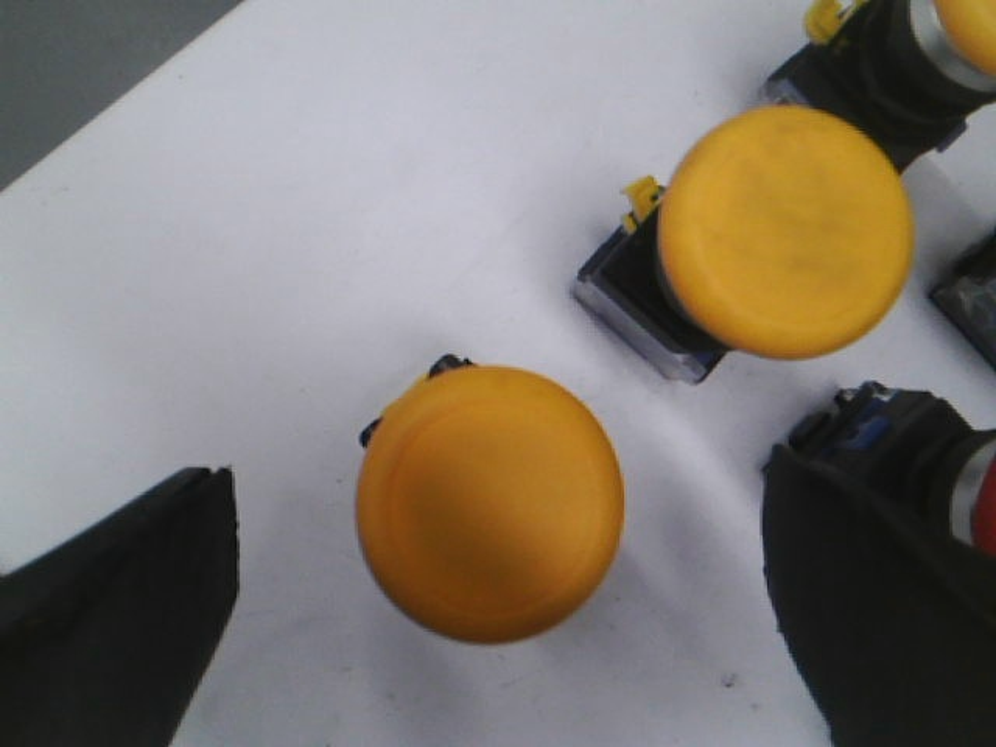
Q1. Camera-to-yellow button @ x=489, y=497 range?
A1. Approximately 107 millimetres.

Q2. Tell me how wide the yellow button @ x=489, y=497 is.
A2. My estimate is 38 millimetres.

